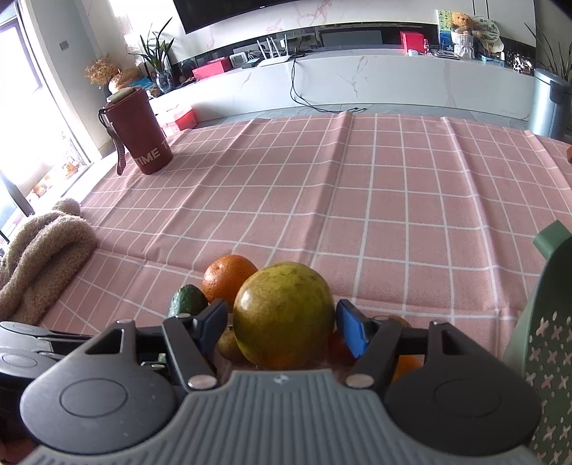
(1) Check whether the distance from the camera to the point at [411, 206] exceeds 0.1 metres. (Y/N)
Solution: Y.
(2) quick check: the point at [350, 54] or the point at [62, 158] closer to cam?
Solution: The point at [350, 54] is closer.
(3) Depth estimate for the point at [274, 218], please.
Solution: I'd say 0.271 metres.
